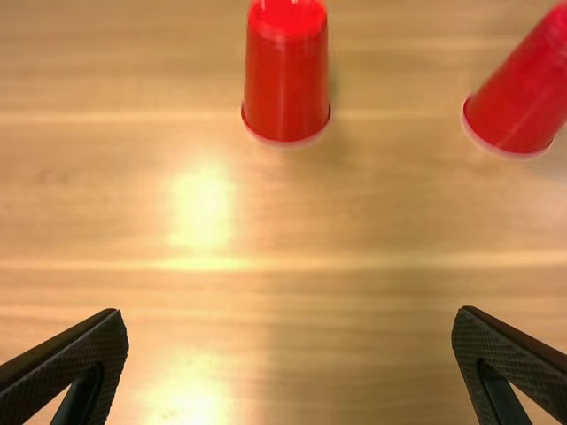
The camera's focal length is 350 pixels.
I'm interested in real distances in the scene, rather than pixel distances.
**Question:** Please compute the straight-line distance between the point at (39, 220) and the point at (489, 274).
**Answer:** 395 millimeters

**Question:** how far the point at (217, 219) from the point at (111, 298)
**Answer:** 107 millimeters

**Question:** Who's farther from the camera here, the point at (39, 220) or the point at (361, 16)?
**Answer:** The point at (361, 16)

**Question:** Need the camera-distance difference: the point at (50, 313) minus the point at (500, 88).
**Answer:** -44 millimeters

